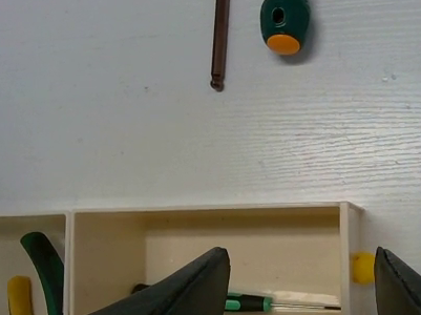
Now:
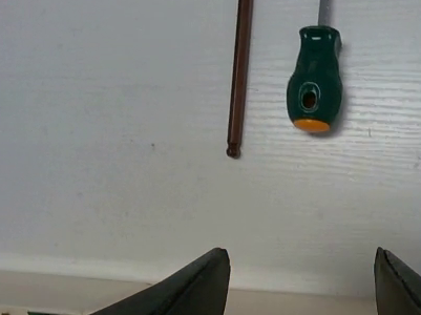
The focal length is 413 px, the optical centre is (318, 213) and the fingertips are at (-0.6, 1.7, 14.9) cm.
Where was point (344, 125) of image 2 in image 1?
[316, 51]
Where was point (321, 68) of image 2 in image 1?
out of view
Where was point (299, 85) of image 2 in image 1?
[269, 5]
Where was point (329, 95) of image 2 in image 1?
[296, 11]
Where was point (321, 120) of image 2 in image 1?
[290, 35]
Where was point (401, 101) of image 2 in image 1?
[367, 24]
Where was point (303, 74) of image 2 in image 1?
out of view
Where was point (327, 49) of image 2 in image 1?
out of view
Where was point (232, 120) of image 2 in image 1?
[215, 52]
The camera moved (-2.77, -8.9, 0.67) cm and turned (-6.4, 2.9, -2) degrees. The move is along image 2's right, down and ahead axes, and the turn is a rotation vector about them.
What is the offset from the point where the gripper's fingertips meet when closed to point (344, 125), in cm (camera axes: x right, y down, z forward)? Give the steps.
In image 1: (316, 51)
Lens distortion: small
Without the rotation = (316, 51) rotated by (6.4, -2.9, 2) degrees = (301, -5)
Disparity in y = -5 - 125 = -130 px
Pixels from centre = -5 - 213 = -218 px
Depth = (focal length × move down - pixels from centre × move ahead) / disparity = (413 × (-8.9) - (-218) × 0.67) / (-130) = (-3675.7 - (-146.06)) / (-130) = -3529.64 / (-130) = 27.2 cm
Right of the camera = (x - centre x) × depth / focal length = (344 - 318) × 27.2 / 413 = 1.7 cm
Down from the camera = (y - centre y) × depth / focal length = (125 - 213) × 27.2 / 413 = -5.8 cm
From the fingertips = (right, down, depth) - fingertips = (1.7, -5.8, 27.2) - (-0.6, 1.7, 14.9) = (2.3, -7.5, 12.3) cm
Between the fingers? no
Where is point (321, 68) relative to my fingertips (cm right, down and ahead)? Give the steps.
In image 1: out of view, so can't triangulate
Estimated depth ≈ 23.9 cm
Right of the camera = (x - centre x) × depth / focal length = (321 - 318) × 23.9 / 413 = 0.2 cm
Down from the camera = (y - centre y) × depth / focal length = (68 - 213) × 23.9 / 413 = -8.4 cm
From the fingertips = (right, down, depth) - fingertips = (0.2, -8.4, 23.9) - (-0.6, 1.7, 14.9) = (0.8, -10.1, 9.0) cm
Between the fingers? no
